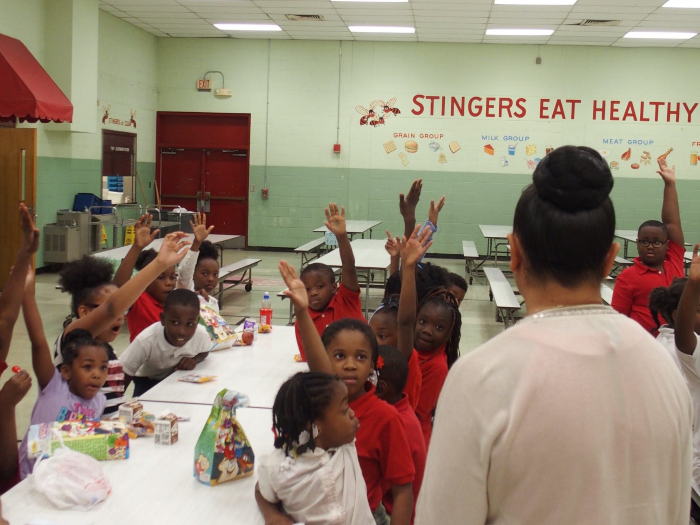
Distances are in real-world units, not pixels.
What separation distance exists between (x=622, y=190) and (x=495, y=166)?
2116mm

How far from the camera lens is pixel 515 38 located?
11.3 m

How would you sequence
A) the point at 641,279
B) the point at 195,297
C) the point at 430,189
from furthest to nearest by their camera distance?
the point at 430,189 → the point at 641,279 → the point at 195,297

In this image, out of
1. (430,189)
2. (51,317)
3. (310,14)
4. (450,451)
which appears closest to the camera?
(450,451)

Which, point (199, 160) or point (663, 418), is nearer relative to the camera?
point (663, 418)

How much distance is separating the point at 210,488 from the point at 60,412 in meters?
0.62

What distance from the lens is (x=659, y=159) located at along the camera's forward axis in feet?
14.0

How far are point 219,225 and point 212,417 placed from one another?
10848 mm

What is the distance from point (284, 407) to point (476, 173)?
10.7 m

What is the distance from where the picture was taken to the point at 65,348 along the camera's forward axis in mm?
2315

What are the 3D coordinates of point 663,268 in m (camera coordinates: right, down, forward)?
(1.77, 0.03, 3.96)

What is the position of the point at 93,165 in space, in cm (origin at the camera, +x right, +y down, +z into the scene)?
(-368, -140, 1012)

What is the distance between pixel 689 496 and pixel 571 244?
419 mm

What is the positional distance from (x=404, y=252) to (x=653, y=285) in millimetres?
2014

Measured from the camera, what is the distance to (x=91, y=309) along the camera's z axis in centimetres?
300

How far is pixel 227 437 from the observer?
76.0 inches

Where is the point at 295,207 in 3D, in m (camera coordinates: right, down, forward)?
(-0.96, -0.96, 12.28)

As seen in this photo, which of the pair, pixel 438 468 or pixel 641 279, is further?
pixel 641 279

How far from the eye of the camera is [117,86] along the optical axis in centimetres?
1082

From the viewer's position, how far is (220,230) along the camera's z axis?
12.5 meters

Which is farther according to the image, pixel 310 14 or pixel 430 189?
pixel 430 189

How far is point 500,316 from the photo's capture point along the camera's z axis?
723cm

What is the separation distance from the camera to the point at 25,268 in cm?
244
